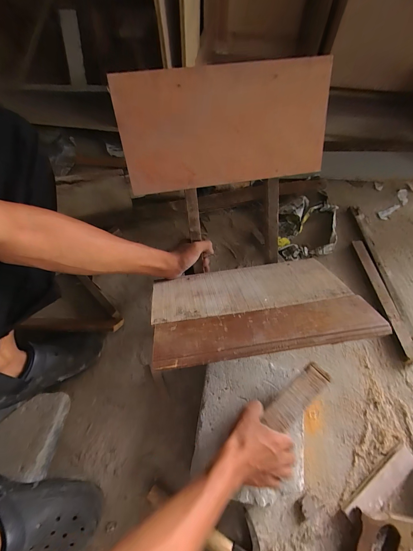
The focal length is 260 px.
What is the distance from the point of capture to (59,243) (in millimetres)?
346

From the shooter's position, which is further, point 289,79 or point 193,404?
point 193,404

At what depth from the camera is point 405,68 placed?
3.318ft

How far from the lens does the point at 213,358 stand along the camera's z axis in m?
0.356

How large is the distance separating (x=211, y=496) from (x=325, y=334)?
25.2 cm

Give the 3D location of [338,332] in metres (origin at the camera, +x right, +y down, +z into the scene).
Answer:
(0.195, 0.084, 0.374)

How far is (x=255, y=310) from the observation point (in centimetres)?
43.0

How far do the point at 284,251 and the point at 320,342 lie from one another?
0.403 metres

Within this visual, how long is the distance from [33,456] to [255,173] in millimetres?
644

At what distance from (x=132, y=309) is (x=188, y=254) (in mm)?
274

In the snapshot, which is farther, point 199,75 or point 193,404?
point 193,404

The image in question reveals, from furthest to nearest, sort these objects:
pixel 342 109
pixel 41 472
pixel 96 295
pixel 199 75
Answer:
pixel 342 109 → pixel 96 295 → pixel 41 472 → pixel 199 75

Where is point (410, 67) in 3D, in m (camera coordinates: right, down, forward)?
(0.799, -0.812, 1.005)

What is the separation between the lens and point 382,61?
1010mm

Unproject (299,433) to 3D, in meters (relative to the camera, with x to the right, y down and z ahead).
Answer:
(0.175, 0.295, 0.475)

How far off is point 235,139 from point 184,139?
0.086m

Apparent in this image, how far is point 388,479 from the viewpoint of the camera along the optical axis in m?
0.477

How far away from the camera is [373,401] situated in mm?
552

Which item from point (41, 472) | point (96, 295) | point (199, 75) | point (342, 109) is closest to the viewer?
point (199, 75)

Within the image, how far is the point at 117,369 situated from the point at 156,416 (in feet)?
0.455

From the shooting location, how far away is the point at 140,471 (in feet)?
1.645

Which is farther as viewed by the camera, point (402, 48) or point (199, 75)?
point (402, 48)

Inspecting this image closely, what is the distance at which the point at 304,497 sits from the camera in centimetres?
47.0
